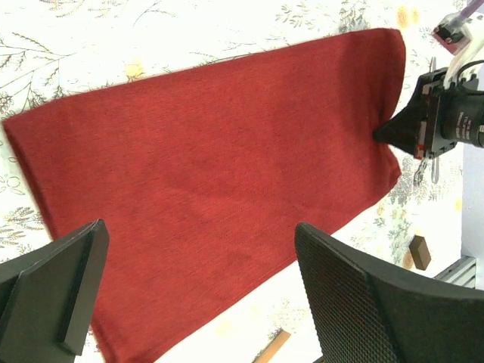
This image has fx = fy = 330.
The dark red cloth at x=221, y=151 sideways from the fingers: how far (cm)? About 2.0 centimetres right.
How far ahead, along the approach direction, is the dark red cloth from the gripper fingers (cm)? Approximately 15.4 centimetres.
